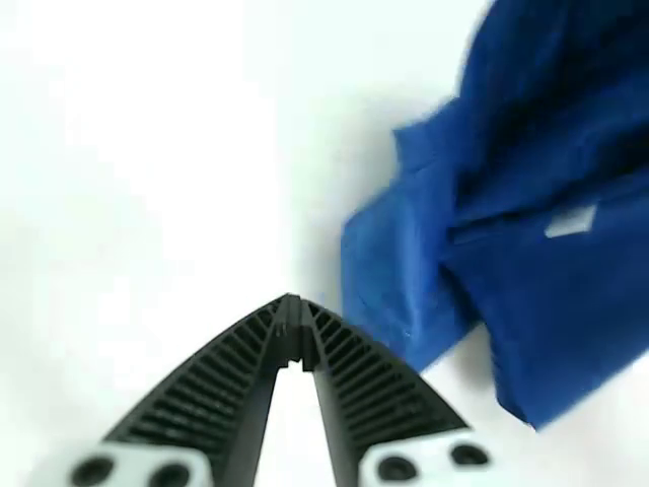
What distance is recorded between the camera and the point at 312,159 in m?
0.226

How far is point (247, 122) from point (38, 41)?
0.115 meters

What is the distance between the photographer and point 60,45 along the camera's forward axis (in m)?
0.230

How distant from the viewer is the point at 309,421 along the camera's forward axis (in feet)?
0.793

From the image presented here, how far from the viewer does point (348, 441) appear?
83 millimetres

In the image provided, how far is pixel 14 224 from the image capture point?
0.792ft

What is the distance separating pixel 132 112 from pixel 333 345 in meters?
0.179

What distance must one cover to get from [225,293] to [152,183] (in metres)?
0.067

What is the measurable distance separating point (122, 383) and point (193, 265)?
7.7 centimetres

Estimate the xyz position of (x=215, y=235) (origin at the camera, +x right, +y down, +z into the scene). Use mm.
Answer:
(-55, -4, 234)

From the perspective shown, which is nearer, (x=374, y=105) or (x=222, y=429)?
(x=222, y=429)

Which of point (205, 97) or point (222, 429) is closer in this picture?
point (222, 429)

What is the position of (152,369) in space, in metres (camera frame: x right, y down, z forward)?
(-0.092, 0.067, 0.246)

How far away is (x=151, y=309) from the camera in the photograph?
0.241 metres

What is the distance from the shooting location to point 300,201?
0.228 meters

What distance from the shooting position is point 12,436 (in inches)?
10.13

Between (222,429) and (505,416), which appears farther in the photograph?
(505,416)

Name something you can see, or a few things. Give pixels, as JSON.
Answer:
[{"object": "small white label", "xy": [570, 222]}]
